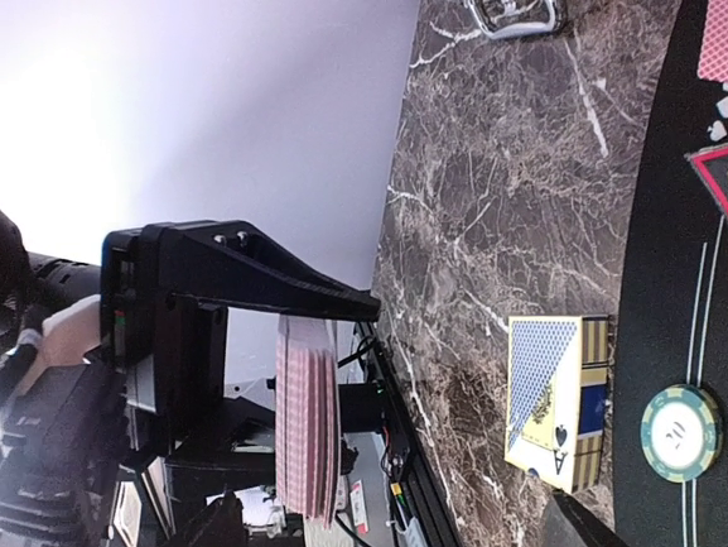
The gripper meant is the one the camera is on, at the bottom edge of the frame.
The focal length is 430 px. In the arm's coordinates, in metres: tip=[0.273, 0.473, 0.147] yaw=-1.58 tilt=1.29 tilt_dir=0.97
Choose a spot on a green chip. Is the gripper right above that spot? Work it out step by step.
Green chip: at (683, 432)
Going straight down, the gripper lands at: (393, 523)
Error right in the picture ≈ -0.008 m (as if seen from straight overhead; perspective puts the point's pixel right of the landing spot)
Error up in the picture ≈ 0.005 m
Picture right, in the arm's axes = (cos(yaw), sin(yaw)) = (cos(-1.58), sin(-1.58)) = (-0.009, -1.000)
Picture up, in the arm's axes = (-sin(yaw), cos(yaw)) = (1.000, -0.009)
Move = error right × picture right + error up × picture up = -0.008 × (-0.009, -1.000) + 0.005 × (1.000, -0.009) = (0.005, 0.008) m
Goal = tip + move = (0.273, 0.473) + (0.005, 0.008) = (0.278, 0.481) m
Distance to move = √(0.005² + 0.008²) = 0.009 m
Lined up (within 0.02 m)? 0.009 < 0.02, so yes
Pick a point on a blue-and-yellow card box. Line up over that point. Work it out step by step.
Blue-and-yellow card box: at (559, 353)
Going straight down, the gripper lands at: (393, 523)
Error right in the picture ≈ -0.076 m (as if seen from straight overhead; perspective puts the point's pixel right of the landing spot)
Error up in the picture ≈ 0.039 m
Picture right, in the arm's axes = (cos(yaw), sin(yaw)) = (cos(-1.58), sin(-1.58)) = (-0.009, -1.000)
Picture up, in the arm's axes = (-sin(yaw), cos(yaw)) = (1.000, -0.009)
Move = error right × picture right + error up × picture up = -0.076 × (-0.009, -1.000) + 0.039 × (1.000, -0.009) = (0.040, 0.076) m
Goal = tip + move = (0.273, 0.473) + (0.040, 0.076) = (0.313, 0.549) m
Distance to move = √(0.040² + 0.076²) = 0.086 m
Lined up before the move (within 0.02 m)? 0.086 ≥ 0.02, so no
